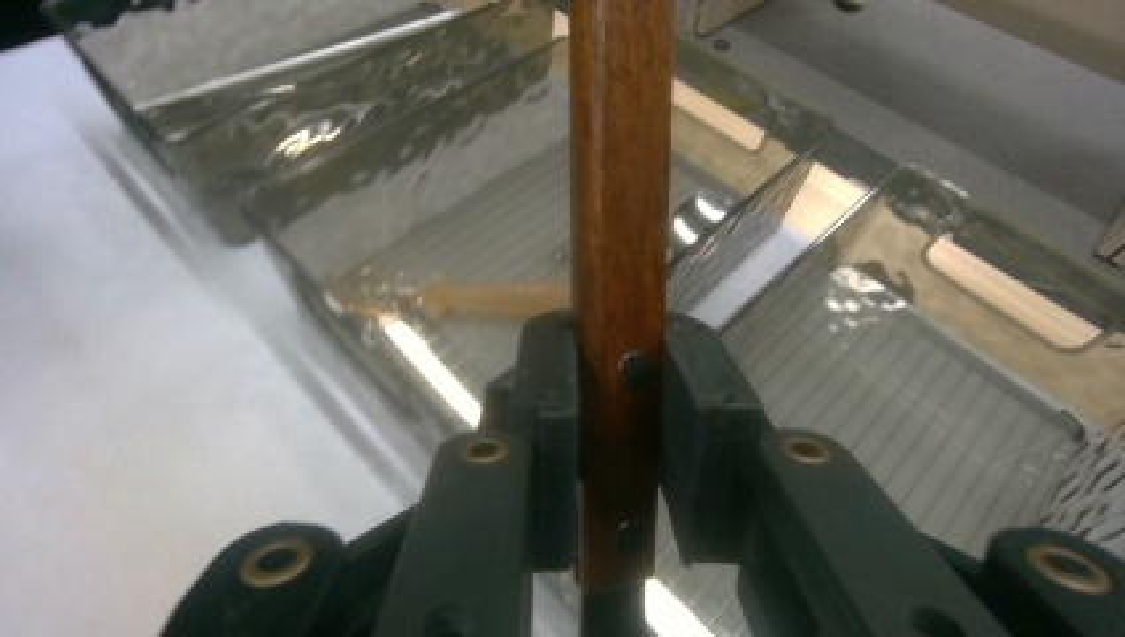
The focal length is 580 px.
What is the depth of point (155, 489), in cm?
25.1
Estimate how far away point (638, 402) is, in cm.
8.4
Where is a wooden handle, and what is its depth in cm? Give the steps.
Position in the image: (619, 27)
Opposite edges: (574, 297), (664, 297)
Size in the image = 664 - 574 = 90 px
Actual size ~ 1.2 cm
Depth = focal length * actual size / size in the image = 580 * 1.2 / 90 = 7.7 cm
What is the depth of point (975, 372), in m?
0.31
